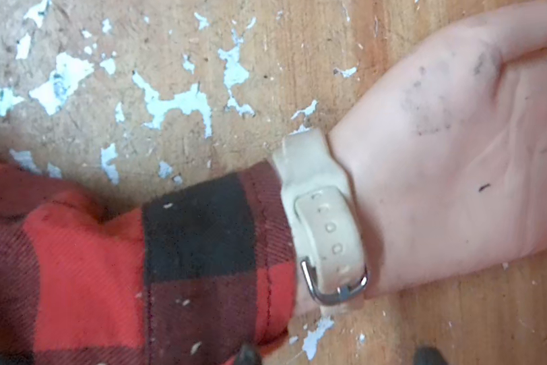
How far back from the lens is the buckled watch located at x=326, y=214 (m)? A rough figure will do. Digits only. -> 0.14
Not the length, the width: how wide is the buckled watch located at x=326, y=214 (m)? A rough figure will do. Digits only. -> 0.02
